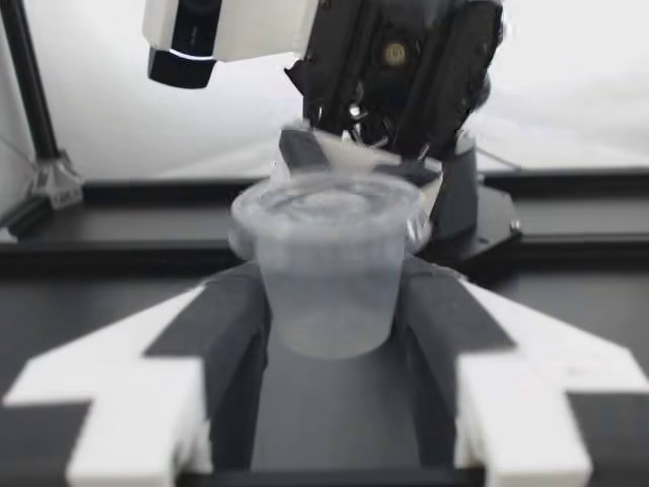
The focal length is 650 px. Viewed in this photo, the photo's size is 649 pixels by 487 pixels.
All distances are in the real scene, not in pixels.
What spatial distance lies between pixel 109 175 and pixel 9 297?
33.5cm

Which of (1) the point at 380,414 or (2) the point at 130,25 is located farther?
(2) the point at 130,25

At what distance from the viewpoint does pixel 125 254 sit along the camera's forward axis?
0.60 metres

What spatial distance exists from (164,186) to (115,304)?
0.27 metres

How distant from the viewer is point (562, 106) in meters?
0.85

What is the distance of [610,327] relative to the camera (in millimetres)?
468

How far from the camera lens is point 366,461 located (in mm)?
363

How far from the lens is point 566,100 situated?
33.47 inches

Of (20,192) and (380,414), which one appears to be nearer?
(380,414)

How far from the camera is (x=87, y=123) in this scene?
2.747 ft

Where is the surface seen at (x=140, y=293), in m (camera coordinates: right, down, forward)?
(-0.175, 0.046, 0.556)

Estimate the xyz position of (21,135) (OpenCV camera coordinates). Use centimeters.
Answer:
(-37.9, -12.3, 75.7)

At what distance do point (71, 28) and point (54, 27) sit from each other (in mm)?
19

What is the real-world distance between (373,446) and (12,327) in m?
0.32

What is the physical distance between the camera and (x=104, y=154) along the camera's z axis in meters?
0.86

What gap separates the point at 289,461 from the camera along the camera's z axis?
1.202 feet

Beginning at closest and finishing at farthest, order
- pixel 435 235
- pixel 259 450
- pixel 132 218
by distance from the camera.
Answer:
pixel 259 450, pixel 435 235, pixel 132 218

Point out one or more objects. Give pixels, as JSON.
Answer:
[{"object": "cup", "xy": [329, 269]}]
